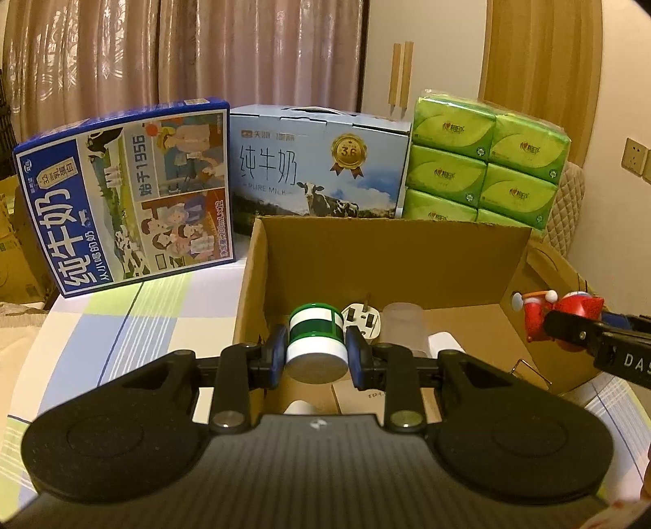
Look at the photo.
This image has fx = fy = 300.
What is the depth value of the green tissue pack near column 486, row 163? Report lengths in millimetres.
The camera is 410 millimetres from the green tissue pack near column 486, row 163.

Give the depth of the cardboard box near column 391, row 261 relative to the camera. Report lengths in millimetres.
It's about 316 millimetres away.

What's the camera depth reading for the point at column 298, row 228? Report lengths in millimetres.
Around 285 millimetres.

Let me know how far beyond the point at column 367, row 374 the frosted translucent cup near column 405, row 326 sits along the viewing direction. Report lengths in millimetres.
215 millimetres, approximately.

Is the separation between the point at column 371, row 224 and the camera under 210 millimetres? Return a boolean.
false

